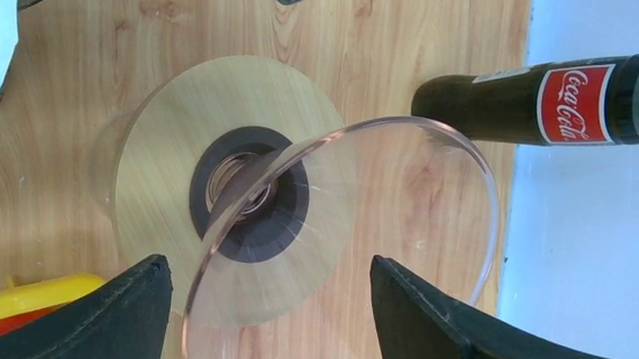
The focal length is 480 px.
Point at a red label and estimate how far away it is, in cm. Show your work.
Position in the image: (572, 93)
Opposite edges: (576, 66), (576, 143)
Apparent size = 143 - 66 = 77 px
Physical size ≈ 5.3 cm
Depth = focal length × physical size / apparent size = 480 × 5.3 / 77 = 33.0 cm
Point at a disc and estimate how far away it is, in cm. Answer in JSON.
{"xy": [242, 104], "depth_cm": 20.3}
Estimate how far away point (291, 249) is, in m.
0.225
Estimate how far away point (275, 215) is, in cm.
22.1
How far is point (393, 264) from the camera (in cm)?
13.4
